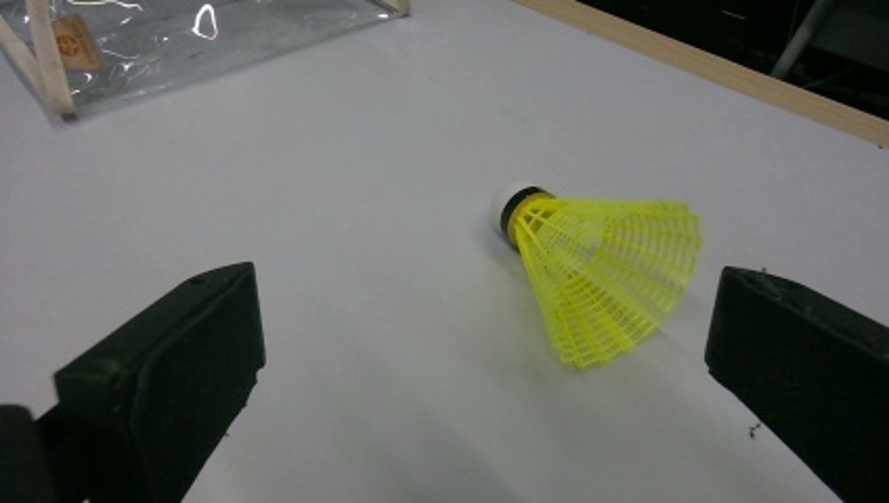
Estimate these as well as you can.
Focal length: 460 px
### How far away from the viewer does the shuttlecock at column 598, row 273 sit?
Around 18.9 cm.

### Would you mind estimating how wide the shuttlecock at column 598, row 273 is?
Roughly 6.0 cm.

